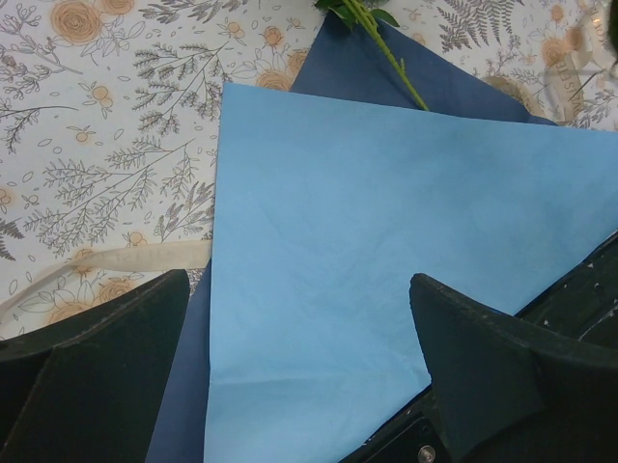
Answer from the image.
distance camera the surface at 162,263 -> Approx. 33.3 cm.
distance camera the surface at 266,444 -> Approx. 31.5 cm.
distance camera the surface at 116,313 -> Approx. 9.6 cm.
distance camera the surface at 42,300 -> Approx. 30.7 cm.
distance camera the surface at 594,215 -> Approx. 42.9 cm.
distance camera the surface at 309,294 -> Approx. 35.4 cm.
